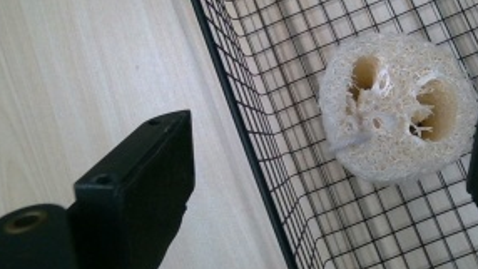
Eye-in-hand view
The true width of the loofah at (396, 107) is 6cm.
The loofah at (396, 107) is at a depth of 14cm.
